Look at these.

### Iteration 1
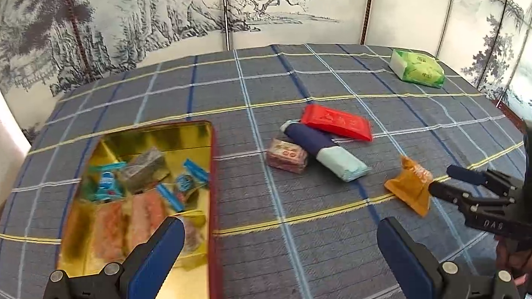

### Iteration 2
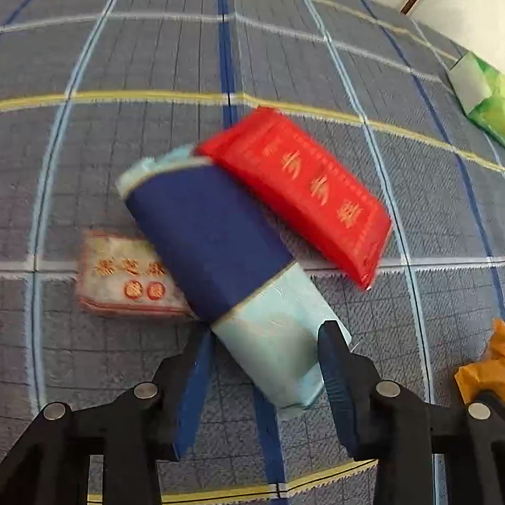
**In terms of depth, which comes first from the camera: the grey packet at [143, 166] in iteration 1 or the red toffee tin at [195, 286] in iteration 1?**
the red toffee tin


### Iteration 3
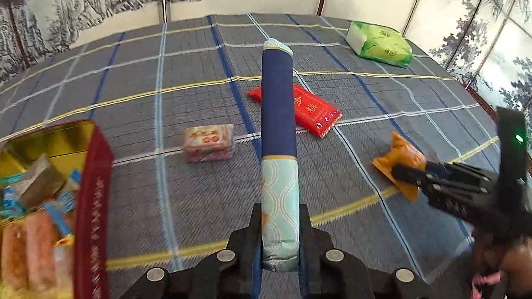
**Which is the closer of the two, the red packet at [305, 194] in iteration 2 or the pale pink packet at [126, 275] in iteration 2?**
the pale pink packet

